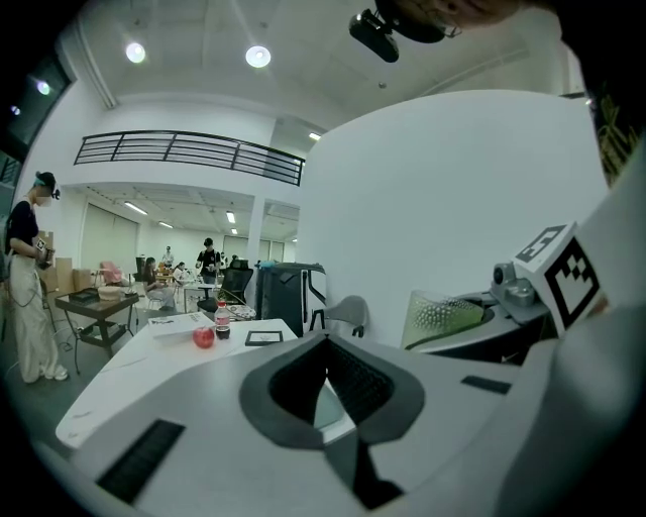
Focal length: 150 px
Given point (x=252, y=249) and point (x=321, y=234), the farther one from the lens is point (x=252, y=249).
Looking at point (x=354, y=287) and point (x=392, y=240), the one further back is point (x=354, y=287).
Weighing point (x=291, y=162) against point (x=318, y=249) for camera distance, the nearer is point (x=318, y=249).
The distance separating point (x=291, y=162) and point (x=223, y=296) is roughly 324 cm.
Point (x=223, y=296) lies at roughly 189 cm from the camera.
